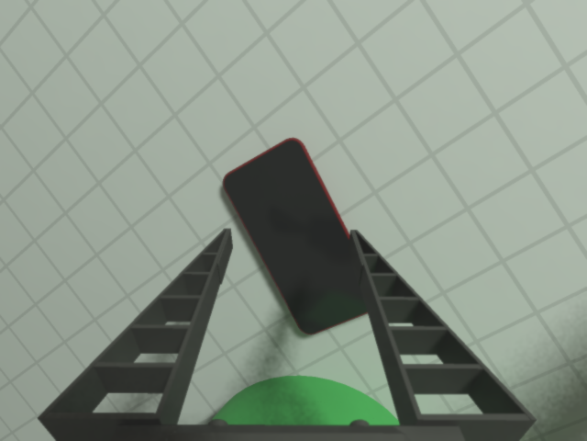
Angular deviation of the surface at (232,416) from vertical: 10 deg
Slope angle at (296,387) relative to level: 78 deg
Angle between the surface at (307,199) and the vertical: 90 deg
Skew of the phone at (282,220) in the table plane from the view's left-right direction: 62 deg
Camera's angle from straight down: 13 deg
